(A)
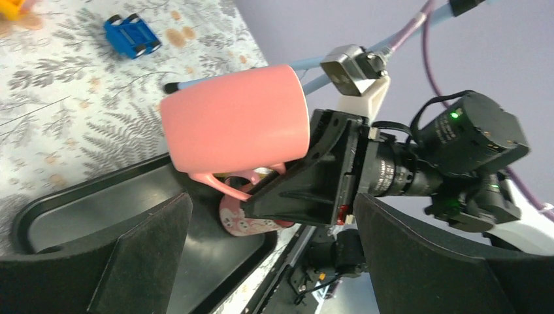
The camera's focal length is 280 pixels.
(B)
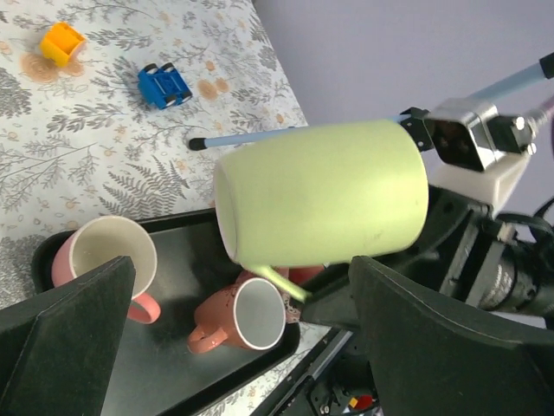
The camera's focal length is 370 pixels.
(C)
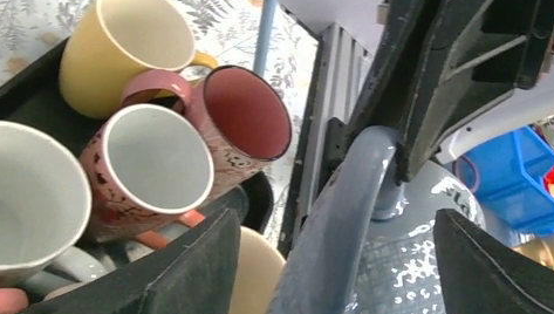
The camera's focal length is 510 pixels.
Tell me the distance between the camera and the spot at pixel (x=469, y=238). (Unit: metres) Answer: The spot at pixel (x=469, y=238) sits about 0.111 m away.
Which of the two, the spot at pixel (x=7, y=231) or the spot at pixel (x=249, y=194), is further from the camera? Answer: The spot at pixel (x=249, y=194) is farther.
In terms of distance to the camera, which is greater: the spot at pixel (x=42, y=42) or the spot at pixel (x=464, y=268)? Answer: I think the spot at pixel (x=42, y=42).
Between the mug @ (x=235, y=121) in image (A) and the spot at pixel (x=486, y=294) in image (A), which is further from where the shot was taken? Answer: Farther: the mug @ (x=235, y=121) in image (A)
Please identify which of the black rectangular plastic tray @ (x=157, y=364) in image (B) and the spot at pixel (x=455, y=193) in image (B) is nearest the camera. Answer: Looks like the spot at pixel (x=455, y=193) in image (B).
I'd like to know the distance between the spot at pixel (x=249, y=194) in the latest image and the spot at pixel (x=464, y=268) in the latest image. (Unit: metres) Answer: About 0.426 m, straight-line.
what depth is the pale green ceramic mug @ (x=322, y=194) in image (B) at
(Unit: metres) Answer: The camera is 0.182 m from the pale green ceramic mug @ (x=322, y=194) in image (B).
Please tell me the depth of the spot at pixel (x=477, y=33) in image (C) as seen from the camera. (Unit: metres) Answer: That's 0.162 m.
